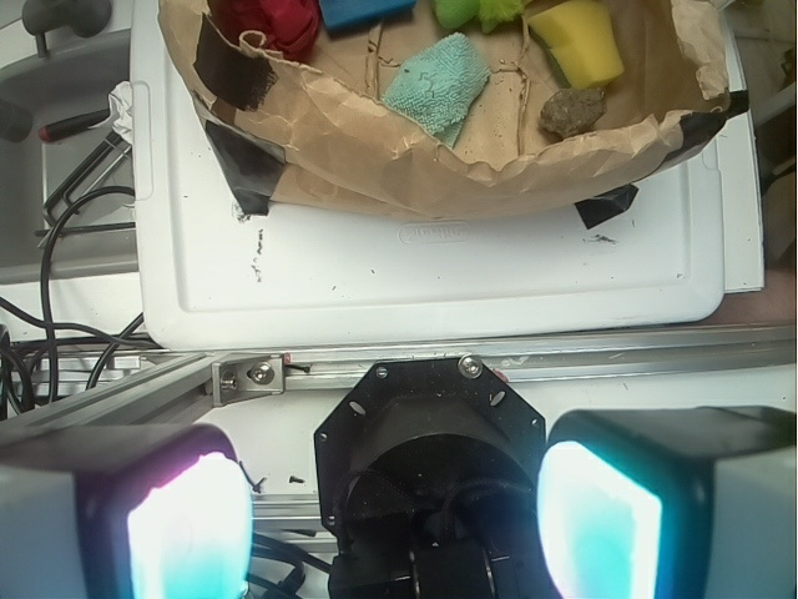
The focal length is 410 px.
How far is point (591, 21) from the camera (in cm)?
24.1
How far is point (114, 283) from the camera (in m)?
0.330
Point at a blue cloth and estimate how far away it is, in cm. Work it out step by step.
Location: (437, 81)
Endpoints: (408, 60), (472, 101)
Apparent size = √((472 − 408)² + (101 − 60)²) = 76 px
Actual size ≈ 4.9 cm
Distance from the camera = focal length × actual size ÷ apparent size = 410 × 4.9 ÷ 76 = 26.4 cm
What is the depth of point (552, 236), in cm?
28.4
